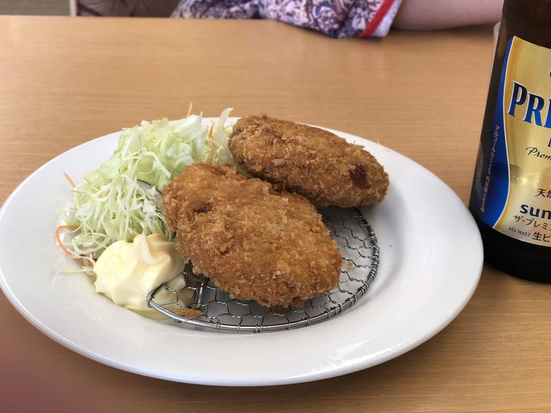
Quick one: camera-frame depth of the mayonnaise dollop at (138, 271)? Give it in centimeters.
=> It's about 42 centimeters away.
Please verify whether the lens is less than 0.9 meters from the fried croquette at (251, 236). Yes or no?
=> yes
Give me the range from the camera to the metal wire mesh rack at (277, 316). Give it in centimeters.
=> 42 centimeters or so.
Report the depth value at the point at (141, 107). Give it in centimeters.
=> Around 64 centimeters.
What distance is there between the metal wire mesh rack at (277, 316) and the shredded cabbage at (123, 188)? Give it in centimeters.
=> Just about 12 centimeters.
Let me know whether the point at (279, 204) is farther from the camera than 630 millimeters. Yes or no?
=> no
